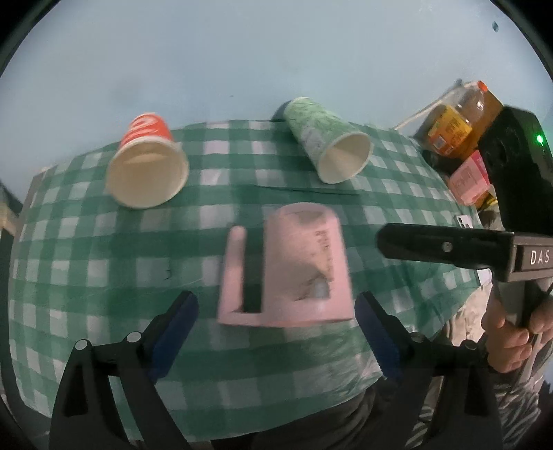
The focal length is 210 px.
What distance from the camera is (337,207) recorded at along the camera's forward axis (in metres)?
0.27

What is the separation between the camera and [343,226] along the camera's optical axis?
253 millimetres

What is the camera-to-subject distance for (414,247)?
92 mm

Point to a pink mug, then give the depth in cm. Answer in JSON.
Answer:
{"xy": [304, 270], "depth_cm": 14.4}

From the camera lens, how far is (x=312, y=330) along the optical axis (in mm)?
190

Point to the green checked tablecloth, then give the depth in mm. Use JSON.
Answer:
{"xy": [103, 270], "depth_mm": 169}

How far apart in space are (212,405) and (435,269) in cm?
34.1

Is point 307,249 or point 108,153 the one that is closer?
point 307,249

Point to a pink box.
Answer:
(470,176)

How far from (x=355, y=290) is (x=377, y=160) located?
0.25 meters

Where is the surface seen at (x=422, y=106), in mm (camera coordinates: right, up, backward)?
(348, 300, -341)

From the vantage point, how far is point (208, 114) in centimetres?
28.2

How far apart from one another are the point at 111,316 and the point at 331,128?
1.040 ft

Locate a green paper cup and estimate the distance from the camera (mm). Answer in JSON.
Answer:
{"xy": [328, 138], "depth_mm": 223}

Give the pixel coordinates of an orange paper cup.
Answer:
[147, 162]

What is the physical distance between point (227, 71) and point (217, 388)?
14.53 inches

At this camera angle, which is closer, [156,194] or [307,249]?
[307,249]

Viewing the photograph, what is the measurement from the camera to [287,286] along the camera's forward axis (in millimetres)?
143

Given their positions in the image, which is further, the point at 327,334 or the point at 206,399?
the point at 327,334

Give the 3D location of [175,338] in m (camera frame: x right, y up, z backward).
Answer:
(-0.045, -0.047, -0.080)

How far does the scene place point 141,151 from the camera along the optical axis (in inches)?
6.64

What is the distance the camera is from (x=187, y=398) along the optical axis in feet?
0.45
